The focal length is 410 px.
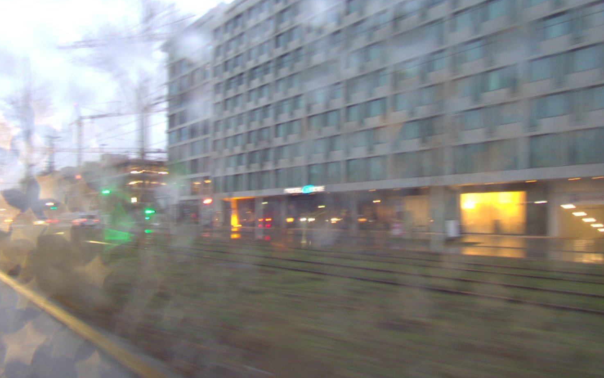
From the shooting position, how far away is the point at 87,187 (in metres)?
43.2

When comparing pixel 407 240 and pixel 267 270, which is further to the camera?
pixel 407 240

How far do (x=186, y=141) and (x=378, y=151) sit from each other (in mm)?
42048

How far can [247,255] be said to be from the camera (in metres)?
13.1

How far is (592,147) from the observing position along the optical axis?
3173 centimetres

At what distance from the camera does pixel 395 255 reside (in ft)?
45.8

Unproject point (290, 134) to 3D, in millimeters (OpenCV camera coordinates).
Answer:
(-1487, -6568, 51209)

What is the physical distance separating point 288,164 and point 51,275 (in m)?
42.5

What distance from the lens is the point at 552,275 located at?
9.38m

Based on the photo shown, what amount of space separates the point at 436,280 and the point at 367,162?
115 feet

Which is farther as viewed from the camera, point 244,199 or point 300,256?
point 244,199

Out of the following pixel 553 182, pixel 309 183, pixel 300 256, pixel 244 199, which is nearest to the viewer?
pixel 300 256

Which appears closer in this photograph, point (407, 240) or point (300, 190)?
point (407, 240)

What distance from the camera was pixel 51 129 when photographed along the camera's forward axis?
49.7ft

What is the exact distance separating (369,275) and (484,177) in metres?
28.8

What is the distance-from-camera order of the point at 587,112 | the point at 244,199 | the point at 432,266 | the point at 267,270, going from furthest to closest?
the point at 244,199, the point at 587,112, the point at 432,266, the point at 267,270

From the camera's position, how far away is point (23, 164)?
14.2m

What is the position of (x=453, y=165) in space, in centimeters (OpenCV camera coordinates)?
(1304, -191, 3665)

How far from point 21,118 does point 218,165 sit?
4792cm

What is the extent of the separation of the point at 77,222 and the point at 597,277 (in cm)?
5801

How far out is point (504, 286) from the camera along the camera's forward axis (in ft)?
24.8

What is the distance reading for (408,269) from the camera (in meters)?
10.1

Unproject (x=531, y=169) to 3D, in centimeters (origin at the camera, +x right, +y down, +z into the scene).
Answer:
(1701, -138, 3207)
